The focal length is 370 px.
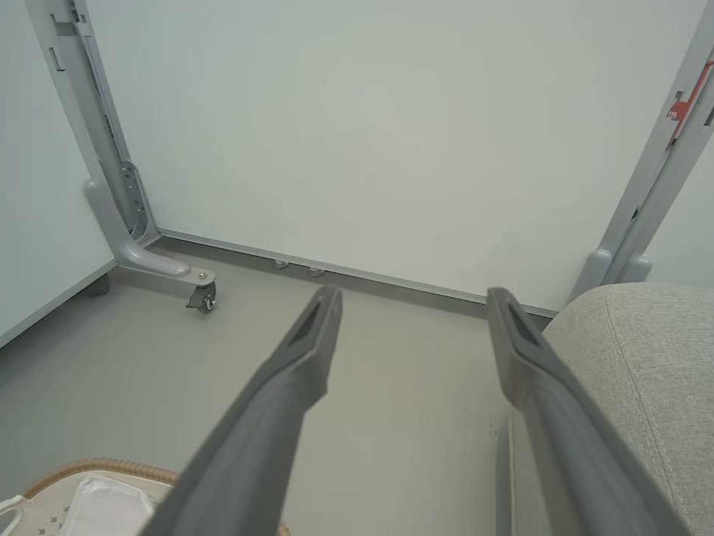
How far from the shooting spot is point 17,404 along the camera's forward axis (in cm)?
65.9

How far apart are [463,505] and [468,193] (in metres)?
0.519

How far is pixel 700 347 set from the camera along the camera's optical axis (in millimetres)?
268

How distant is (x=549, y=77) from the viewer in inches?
20.86

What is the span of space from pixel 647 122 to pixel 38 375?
1.127 meters

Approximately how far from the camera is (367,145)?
68.6 centimetres

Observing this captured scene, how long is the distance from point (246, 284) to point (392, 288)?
36.4 centimetres

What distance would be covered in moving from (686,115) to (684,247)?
0.227m

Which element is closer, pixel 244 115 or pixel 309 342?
pixel 309 342

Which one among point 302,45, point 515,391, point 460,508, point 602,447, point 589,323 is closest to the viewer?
point 602,447

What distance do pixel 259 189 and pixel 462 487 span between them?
68.9 cm

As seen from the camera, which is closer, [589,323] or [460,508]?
[589,323]

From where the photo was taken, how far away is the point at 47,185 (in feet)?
2.314

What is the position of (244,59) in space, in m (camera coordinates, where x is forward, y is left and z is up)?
(0.682, 0.193, 0.360)

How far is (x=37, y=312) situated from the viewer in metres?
0.721

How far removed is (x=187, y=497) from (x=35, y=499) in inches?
19.12

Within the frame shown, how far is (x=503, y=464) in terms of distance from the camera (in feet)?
1.766

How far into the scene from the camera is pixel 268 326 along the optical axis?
0.825 meters

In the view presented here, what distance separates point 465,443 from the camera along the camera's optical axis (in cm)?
58.0

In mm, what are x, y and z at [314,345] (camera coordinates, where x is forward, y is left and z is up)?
(88, 10, -18)

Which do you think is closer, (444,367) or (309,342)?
(309,342)

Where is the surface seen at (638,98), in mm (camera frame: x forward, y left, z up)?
(501, -413, 252)

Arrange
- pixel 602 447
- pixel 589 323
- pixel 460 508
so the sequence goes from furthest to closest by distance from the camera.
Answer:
pixel 460 508 > pixel 589 323 > pixel 602 447
